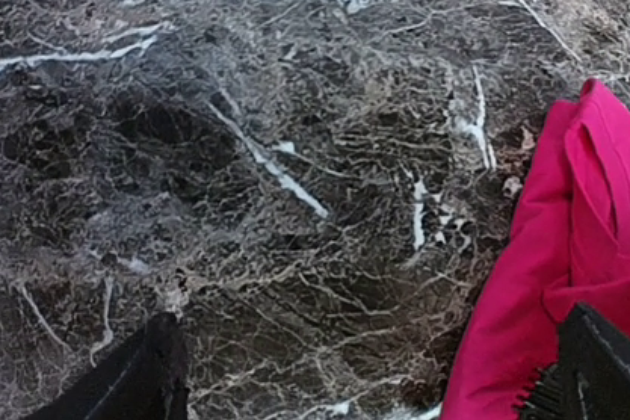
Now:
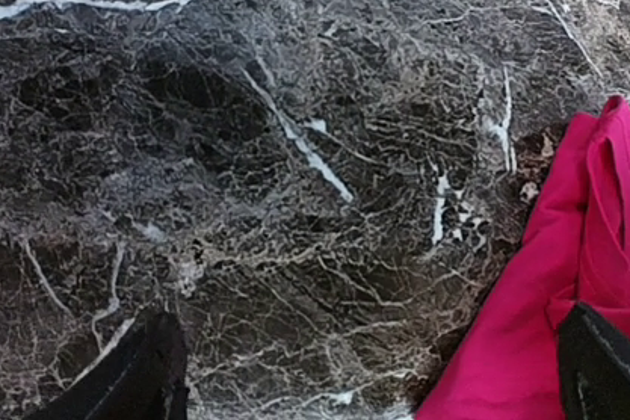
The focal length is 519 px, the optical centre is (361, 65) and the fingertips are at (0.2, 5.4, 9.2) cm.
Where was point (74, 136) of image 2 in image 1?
[56, 184]
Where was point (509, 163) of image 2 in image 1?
[488, 161]
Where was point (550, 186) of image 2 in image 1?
[533, 178]
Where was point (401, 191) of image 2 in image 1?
[376, 201]
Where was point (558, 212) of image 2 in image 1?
[541, 203]
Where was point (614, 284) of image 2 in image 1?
[607, 270]
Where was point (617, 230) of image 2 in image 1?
[607, 214]
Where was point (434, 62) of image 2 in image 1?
[399, 71]
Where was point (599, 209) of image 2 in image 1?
[583, 195]
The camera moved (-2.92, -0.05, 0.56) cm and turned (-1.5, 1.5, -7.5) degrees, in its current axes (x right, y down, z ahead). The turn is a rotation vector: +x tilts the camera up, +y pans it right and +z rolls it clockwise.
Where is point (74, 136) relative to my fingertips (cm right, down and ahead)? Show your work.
In image 1: (56, 184)
Lens distortion: too large to triangulate
Depth by eye ≈ 20.8 cm
Right of the camera ≈ -12.9 cm
Down from the camera ≈ 3.2 cm
Offset = (right, down, depth) - fingertips = (-12.9, 3.2, 20.8) - (0.2, 5.4, 9.2) = (-13.1, -2.2, 11.6) cm
Between the fingers? no
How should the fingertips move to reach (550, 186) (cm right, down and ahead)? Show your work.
In image 1: (533, 178)
Lens distortion: too large to triangulate
Depth by eye ≈ 30.5 cm
Right of the camera ≈ 11.8 cm
Down from the camera ≈ 7.6 cm
Offset = (right, down, depth) - fingertips = (11.8, 7.6, 30.5) - (0.2, 5.4, 9.2) = (11.6, 2.2, 21.3) cm
Between the fingers? no
